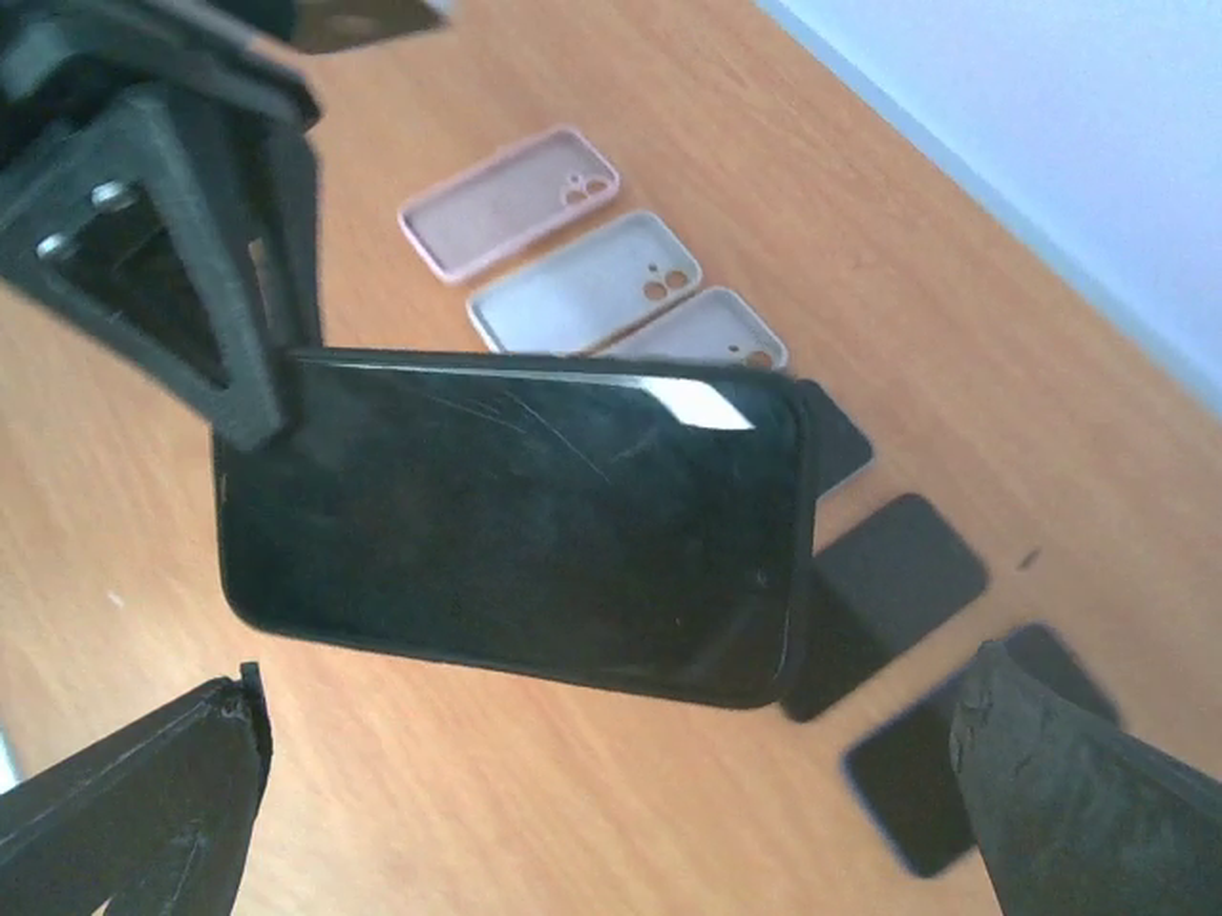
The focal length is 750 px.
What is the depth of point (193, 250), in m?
0.168
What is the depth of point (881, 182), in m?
0.555
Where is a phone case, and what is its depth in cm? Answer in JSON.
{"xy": [468, 224], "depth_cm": 53.1}
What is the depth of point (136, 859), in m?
0.069
